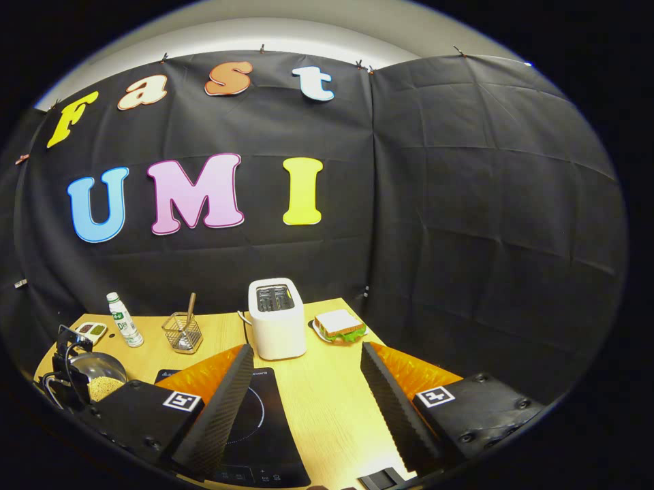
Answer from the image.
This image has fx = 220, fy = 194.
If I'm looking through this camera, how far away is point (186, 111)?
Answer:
About 22.7 in.
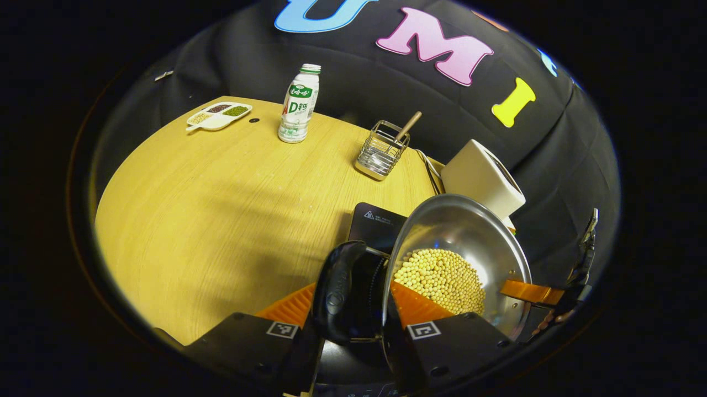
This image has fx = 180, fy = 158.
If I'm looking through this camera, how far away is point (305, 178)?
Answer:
About 11.8 in.
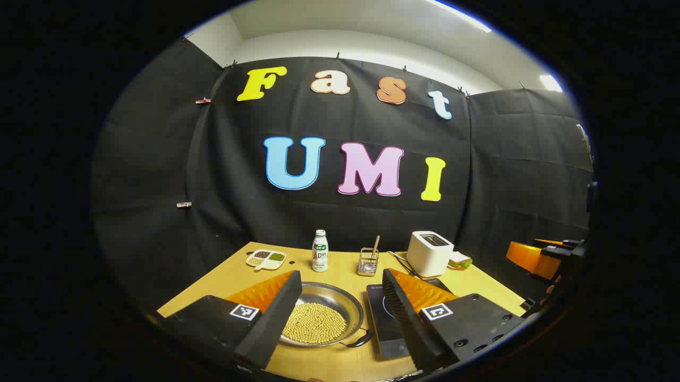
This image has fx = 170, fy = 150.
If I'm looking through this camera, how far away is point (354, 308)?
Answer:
About 14.3 in.
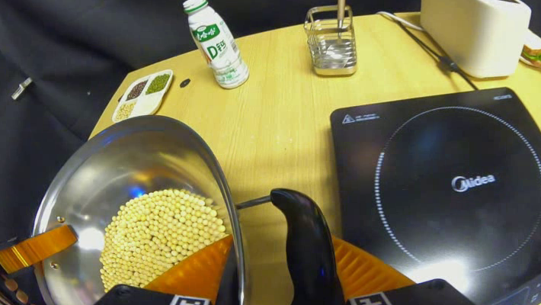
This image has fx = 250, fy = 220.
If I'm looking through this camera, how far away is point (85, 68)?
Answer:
About 24.5 in.
